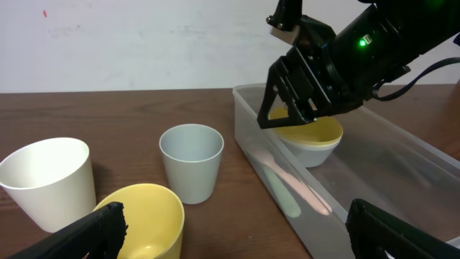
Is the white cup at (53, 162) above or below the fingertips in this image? The white cup at (53, 162) appears above the fingertips in the image.
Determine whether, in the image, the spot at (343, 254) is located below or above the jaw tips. In the image, the spot at (343, 254) is below the jaw tips.
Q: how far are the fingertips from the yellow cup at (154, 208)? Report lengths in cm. 16.0 centimeters in a straight line.
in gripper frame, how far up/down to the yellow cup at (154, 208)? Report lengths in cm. Go 9.8 centimeters down.
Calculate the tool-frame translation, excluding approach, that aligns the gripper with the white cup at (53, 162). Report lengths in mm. It's 208 millimeters left and 81 millimeters down.
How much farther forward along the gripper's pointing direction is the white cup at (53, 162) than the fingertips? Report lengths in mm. That'd be 155 millimeters.
